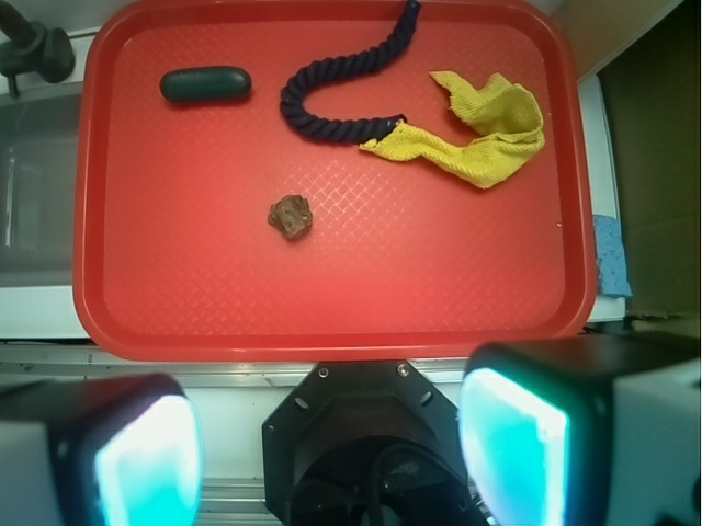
Q: Where in the image do you see a red tray, and how far from the camera (in m)?
A: <330, 318>, 0.28 m
Q: I'd like the distance from the camera to the spot at pixel <204, 84>. A rough figure will do.
A: roughly 0.28 m
Q: For this image, determine the depth of the plastic pickle. A rough figure will do.
A: roughly 0.28 m
Q: Please report the distance between the lens and the crumpled yellow cloth. A rough figure will do.
A: roughly 0.27 m
Q: In this picture, how far from the camera is the spot at pixel <497, 227>? A rough figure will do.
A: roughly 0.29 m
Q: Under 0.1 m from the camera, the small brown rough cube? True or false?
A: false
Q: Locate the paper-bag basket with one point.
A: not in this picture
